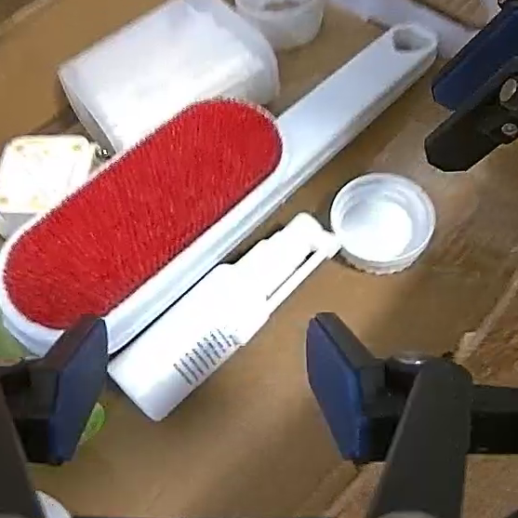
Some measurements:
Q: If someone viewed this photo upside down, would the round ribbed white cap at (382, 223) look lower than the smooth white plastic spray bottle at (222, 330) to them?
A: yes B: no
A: A
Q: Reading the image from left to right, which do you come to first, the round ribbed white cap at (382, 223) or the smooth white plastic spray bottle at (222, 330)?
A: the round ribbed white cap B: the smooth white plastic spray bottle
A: B
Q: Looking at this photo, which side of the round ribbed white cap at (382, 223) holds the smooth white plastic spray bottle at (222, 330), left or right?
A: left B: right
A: A
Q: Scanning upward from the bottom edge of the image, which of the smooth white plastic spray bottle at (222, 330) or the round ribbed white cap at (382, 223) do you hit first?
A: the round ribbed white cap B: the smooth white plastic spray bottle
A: B
